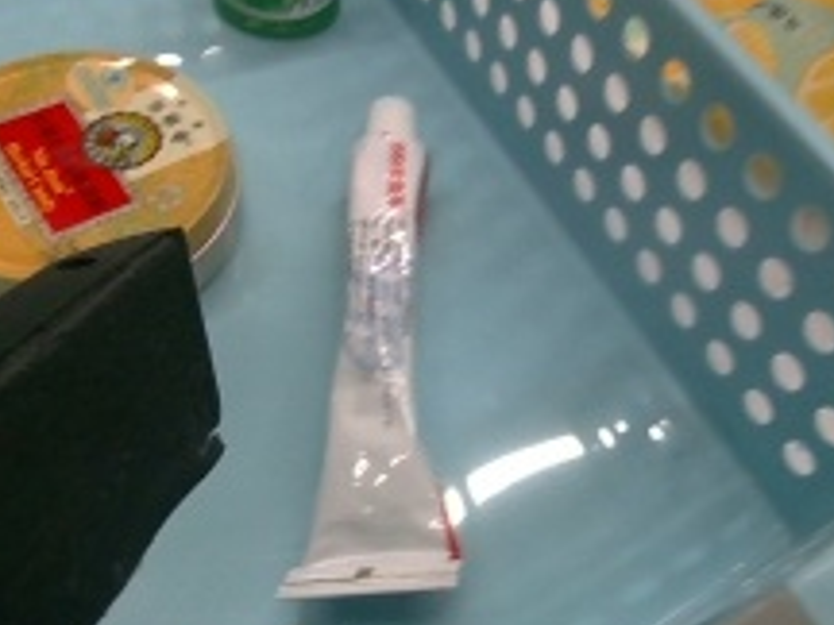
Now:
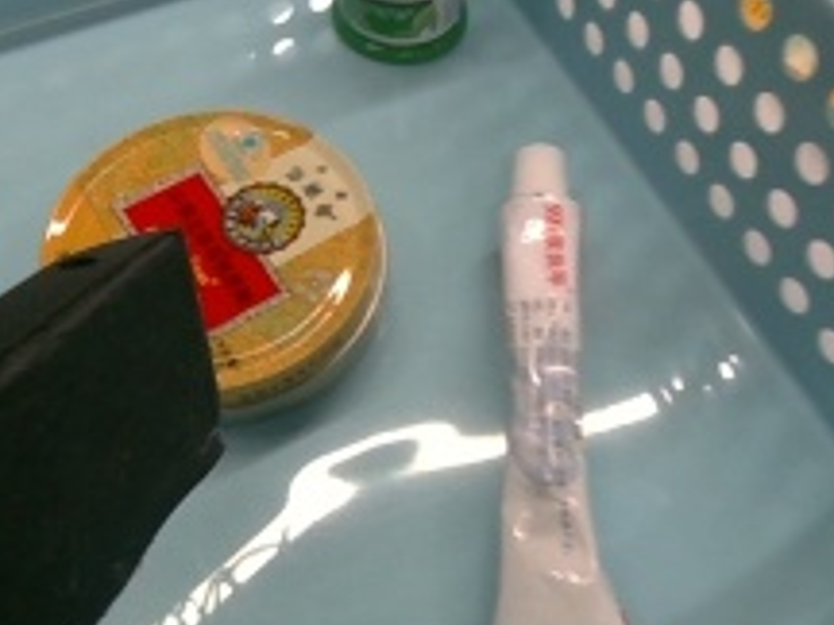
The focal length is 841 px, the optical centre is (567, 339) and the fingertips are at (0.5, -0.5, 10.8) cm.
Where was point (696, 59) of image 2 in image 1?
[556, 49]
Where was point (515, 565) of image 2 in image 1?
[339, 442]
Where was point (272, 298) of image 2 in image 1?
[123, 207]
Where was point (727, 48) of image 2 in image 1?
[580, 37]
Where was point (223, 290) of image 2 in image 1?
[77, 198]
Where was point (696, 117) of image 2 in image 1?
[559, 105]
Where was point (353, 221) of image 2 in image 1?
[207, 146]
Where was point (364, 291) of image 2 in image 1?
[213, 204]
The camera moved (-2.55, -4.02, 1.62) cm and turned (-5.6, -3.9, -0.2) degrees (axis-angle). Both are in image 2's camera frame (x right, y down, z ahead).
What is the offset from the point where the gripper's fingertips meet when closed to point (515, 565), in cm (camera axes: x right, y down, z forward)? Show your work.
In image 1: (339, 442)
Lens distortion: small
With the camera's turn undone = (339, 442) rotated by (5.6, 3.9, 0.2) degrees = (401, 358)
Disparity in y = 358 - 565 = -207 px
Pixels from centre = 358 - 339 = 19 px
Depth = (focal length * move down - pixels from centre * move ahead) / disparity = (841 * (-4.02) - 19 * 1.62) / (-207) = (-3380.82 - 30.78) / (-207) = -3411.6 / (-207) = 16.5 cm
Right of the camera = (x - centre x) * depth / focal length = (515 - 567) * 16.5 / 841 = -1.0 cm
Down from the camera = (y - centre y) * depth / focal length = (565 - 339) * 16.5 / 841 = 4.4 cm
Offset = (right, down, depth) - fingertips = (-1.0, 4.4, 16.5) - (0.5, -0.5, 10.8) = (-1.5, 4.9, 5.7) cm
If I closed now, would that point be between the fingertips? no
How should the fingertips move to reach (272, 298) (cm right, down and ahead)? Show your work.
In image 1: (123, 207)
Lens distortion: small
With the camera's turn undone = (123, 207) rotated by (5.6, 3.9, 0.2) degrees = (186, 126)
Disparity in y = 126 - 298 = -172 px
Pixels from centre = 126 - 339 = -213 px
Depth = (focal length * move down - pixels from centre * move ahead) / disparity = (841 * (-4.02) - (-213) * 1.62) / (-172) = (-3380.82 - (-345.06)) / (-172) = -3035.76 / (-172) = 17.6 cm
Right of the camera = (x - centre x) * depth / focal length = (272 - 567) * 17.6 / 841 = -6.2 cm
Down from the camera = (y - centre y) * depth / focal length = (298 - 339) * 17.6 / 841 = -0.9 cm
Offset = (right, down, depth) - fingertips = (-6.2, -0.9, 17.6) - (0.5, -0.5, 10.8) = (-6.7, -0.4, 6.8) cm
If I closed now, would that point be between the fingertips? no
